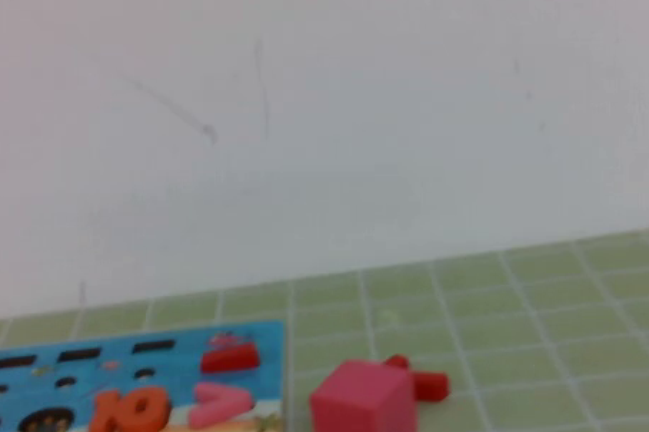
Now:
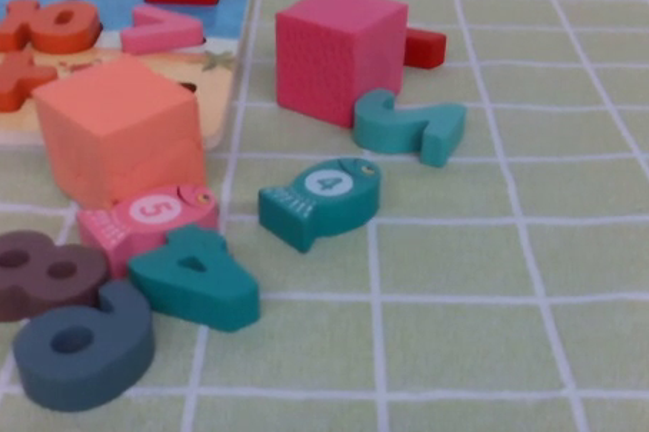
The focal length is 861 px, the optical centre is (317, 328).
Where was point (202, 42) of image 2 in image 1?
[251, 407]
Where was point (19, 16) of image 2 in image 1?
[106, 411]
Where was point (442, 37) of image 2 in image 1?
[444, 377]
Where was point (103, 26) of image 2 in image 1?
[172, 404]
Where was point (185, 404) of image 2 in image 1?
out of view
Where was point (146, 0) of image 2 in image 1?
[202, 372]
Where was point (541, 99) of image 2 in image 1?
[534, 421]
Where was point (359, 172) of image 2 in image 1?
out of view
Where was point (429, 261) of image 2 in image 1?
out of view
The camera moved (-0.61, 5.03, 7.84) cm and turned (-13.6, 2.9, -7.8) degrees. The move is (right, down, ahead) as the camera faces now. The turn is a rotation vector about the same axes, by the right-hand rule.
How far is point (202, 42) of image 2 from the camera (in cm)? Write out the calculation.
In image 1: (251, 407)
Lens distortion: small
With the camera's turn undone = (251, 407) rotated by (13.6, -2.9, 7.8) degrees = (210, 189)
Shift in y = 189 − 42 = 147 px
Pixels from centre = 189 − 328 = -139 px
Depth = (focal length × move down − pixels from centre × move ahead) ÷ shift = (861 × 5.03 − (-139) × 7.84) ÷ 147 = (4330.83 − (-1089.76)) ÷ 147 = 5420.59 ÷ 147 = 36.9 cm
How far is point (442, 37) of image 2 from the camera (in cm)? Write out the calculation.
In image 1: (444, 377)
Lens distortion: small
With the camera's turn undone = (444, 377) rotated by (13.6, -2.9, 7.8) degrees = (407, 186)
Shift in y = 186 − 37 = 149 px
Pixels from centre = 186 − 328 = -142 px
Depth = (focal length × move down − pixels from centre × move ahead) ÷ shift = (861 × 5.03 − (-142) × 7.84) ÷ 149 = (4330.83 − (-1113.28)) ÷ 149 = 5444.11 ÷ 149 = 36.5 cm
